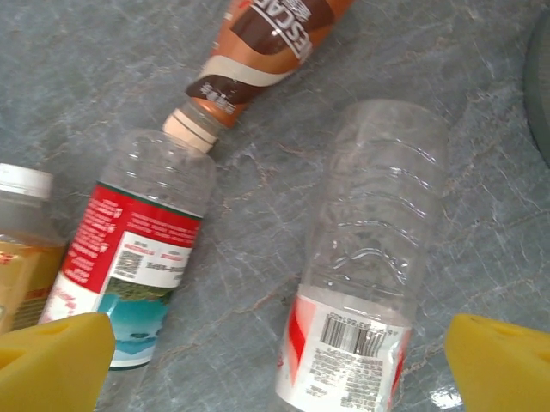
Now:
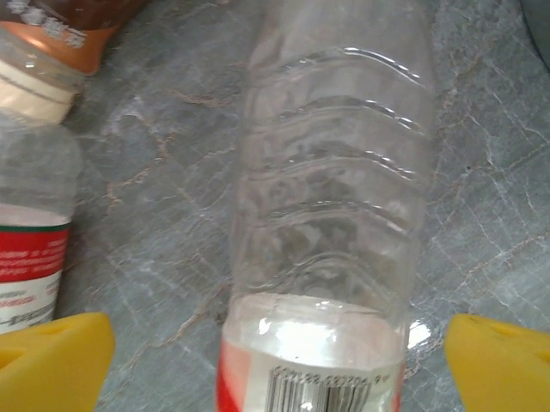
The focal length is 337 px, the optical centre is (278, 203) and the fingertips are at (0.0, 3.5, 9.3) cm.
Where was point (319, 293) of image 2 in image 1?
[361, 275]
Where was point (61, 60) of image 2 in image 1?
[218, 120]
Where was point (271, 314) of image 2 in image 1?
[330, 283]
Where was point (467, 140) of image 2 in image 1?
[478, 201]
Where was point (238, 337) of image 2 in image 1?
[308, 295]
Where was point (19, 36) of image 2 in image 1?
[200, 105]
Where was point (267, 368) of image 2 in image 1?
[325, 313]
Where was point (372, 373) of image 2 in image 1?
[387, 327]
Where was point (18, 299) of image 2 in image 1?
[176, 257]
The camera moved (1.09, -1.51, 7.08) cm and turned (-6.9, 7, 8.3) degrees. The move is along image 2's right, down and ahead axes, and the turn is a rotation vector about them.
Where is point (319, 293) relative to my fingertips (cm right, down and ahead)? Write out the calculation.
In image 1: (361, 275)
Lens distortion: small
With the camera's turn undone = (361, 275) rotated by (6.9, -7, -8.3) degrees = (324, 223)
Shift in y = 223 - 293 = -70 px
Pixels from centre = 223 - 203 = 20 px
Depth = (focal length * move down - pixels from centre * move ahead) / shift = (337 * (-1.51) - 20 * 7.08) / (-70) = (-508.87 - 141.6) / (-70) = -650.47 / (-70) = 9.3 cm
Right of the camera = (x - centre x) * depth / focal length = (319 - 278) * 9.3 / 337 = 1.1 cm
Down from the camera = (y - centre y) * depth / focal length = (293 - 203) * 9.3 / 337 = 2.5 cm
From the fingertips = (right, down, depth) - fingertips = (1.1, 2.5, 9.3) - (0.0, 3.5, 9.3) = (1.1, -1.0, 0.0) cm
Would closing now pinch that exact spot? yes
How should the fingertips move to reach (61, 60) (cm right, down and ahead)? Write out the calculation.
In image 1: (218, 120)
Lens distortion: small
With the camera's turn undone = (218, 120) rotated by (6.9, -7, -8.3) degrees = (156, 85)
Shift in x = 156 - 61 = 95 px
Pixels from centre = 156 - 278 = -122 px
Depth = (focal length * move right - pixels from centre * move ahead) / shift = (337 * 1.09 - (-122) * 7.08) / 95 = (367.33 - (-863.76)) / 95 = 1231.09 / 95 = 13.0 cm
Right of the camera = (x - centre x) * depth / focal length = (61 - 278) * 13.0 / 337 = -8.4 cm
Down from the camera = (y - centre y) * depth / focal length = (60 - 203) * 13.0 / 337 = -5.5 cm
From the fingertips = (right, down, depth) - fingertips = (-8.4, -5.5, 13.0) - (0.0, 3.5, 9.3) = (-8.4, -9.0, 3.7) cm
Would closing now pinch that exact spot? no
